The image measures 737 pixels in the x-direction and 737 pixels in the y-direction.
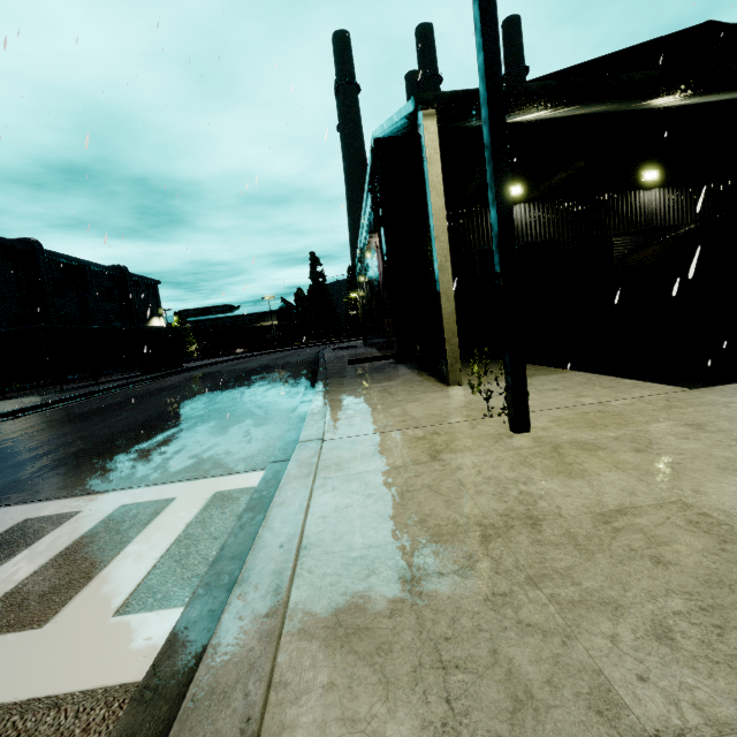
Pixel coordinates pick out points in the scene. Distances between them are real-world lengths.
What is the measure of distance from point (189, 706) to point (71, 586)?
81.3 inches

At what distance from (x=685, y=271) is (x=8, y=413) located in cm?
2306

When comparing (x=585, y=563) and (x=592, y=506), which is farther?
(x=592, y=506)

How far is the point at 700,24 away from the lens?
12.8 meters

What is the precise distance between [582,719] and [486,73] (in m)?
4.83

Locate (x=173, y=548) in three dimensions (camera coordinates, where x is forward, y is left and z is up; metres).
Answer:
(3.10, 1.64, -1.52)

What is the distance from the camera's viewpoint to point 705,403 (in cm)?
434

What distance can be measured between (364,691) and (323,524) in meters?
1.31

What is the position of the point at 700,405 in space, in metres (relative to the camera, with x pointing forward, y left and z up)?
(4.27, -3.85, -0.43)

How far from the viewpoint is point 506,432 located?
4.20m

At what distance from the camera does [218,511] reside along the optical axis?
3.69 metres

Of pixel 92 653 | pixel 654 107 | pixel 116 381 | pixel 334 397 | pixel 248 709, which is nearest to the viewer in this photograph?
pixel 248 709

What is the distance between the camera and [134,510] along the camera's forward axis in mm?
3975

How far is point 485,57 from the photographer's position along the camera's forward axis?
12.1 feet

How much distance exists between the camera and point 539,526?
2307 millimetres

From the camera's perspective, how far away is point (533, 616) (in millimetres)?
1640

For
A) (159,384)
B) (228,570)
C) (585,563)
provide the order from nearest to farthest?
(585,563) → (228,570) → (159,384)

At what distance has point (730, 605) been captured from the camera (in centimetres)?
157

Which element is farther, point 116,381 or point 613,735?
point 116,381

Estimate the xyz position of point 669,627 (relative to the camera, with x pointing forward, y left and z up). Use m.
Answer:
(1.51, -1.23, -1.06)

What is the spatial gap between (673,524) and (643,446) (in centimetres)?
138

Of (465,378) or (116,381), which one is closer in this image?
(465,378)

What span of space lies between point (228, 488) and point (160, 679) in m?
2.56
